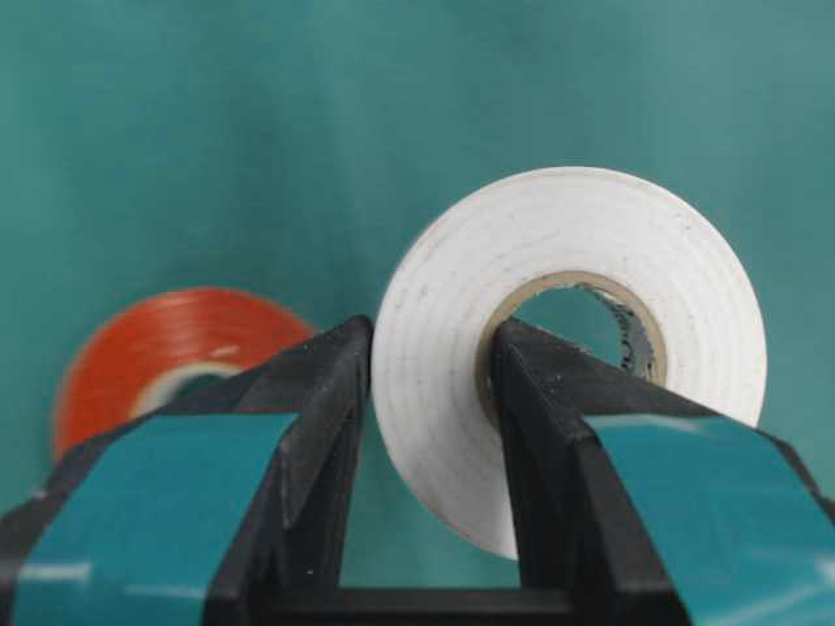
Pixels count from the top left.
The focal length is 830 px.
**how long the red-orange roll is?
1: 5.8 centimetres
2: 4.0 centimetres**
1

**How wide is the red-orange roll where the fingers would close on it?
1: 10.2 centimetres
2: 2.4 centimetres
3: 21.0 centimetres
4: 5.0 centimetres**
2

